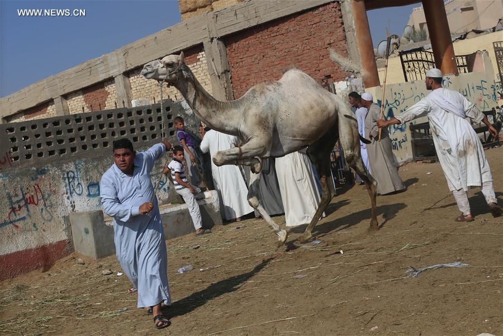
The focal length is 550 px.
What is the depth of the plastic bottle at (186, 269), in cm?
761.7
